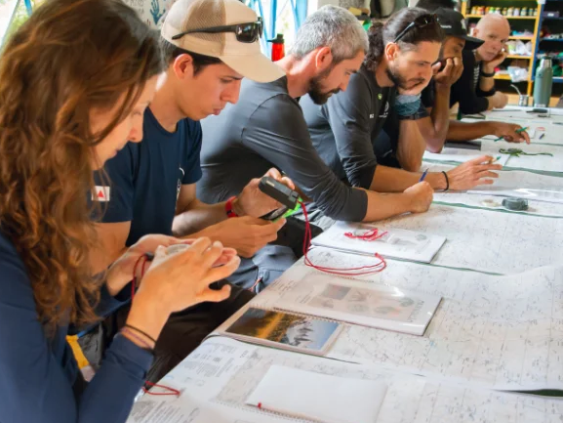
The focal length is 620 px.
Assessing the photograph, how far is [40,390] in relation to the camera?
30.0 inches

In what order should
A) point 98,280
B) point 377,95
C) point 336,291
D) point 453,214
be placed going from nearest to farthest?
point 98,280, point 336,291, point 453,214, point 377,95

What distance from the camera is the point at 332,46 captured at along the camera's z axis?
6.56ft

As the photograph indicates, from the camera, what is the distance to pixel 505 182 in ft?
7.92

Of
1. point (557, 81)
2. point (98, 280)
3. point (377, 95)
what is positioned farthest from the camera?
point (557, 81)

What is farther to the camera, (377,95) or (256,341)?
(377,95)

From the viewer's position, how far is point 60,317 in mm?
841

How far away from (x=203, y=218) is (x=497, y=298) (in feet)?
2.69

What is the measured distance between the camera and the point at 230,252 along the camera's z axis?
3.52ft

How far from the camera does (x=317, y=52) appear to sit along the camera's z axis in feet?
6.59

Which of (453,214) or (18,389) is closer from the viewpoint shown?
(18,389)

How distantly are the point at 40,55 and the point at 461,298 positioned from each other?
0.99 m

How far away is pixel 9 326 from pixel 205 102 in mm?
898

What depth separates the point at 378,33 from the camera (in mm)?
2475

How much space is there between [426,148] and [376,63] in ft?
2.55

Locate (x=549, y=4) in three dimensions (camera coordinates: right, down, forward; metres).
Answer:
(3.33, -2.57, 7.67)

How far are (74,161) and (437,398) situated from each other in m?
0.66

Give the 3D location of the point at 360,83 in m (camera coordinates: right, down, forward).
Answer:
(0.30, -0.48, 2.31)

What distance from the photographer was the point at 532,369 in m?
1.07

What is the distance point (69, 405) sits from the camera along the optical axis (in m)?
0.80

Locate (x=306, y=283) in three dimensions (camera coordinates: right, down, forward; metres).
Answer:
(0.06, 0.17, 1.41)

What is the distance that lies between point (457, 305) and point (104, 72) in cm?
90

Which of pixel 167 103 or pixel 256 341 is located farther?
pixel 167 103
